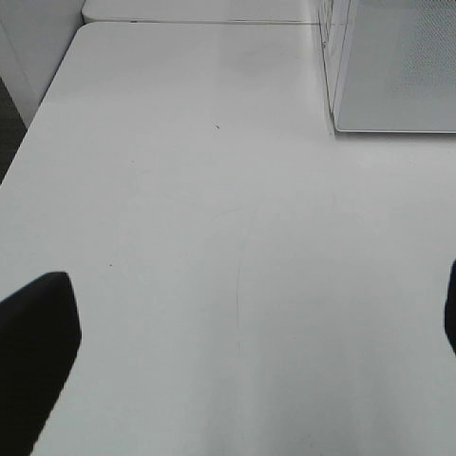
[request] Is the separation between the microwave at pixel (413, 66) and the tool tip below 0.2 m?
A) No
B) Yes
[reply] A
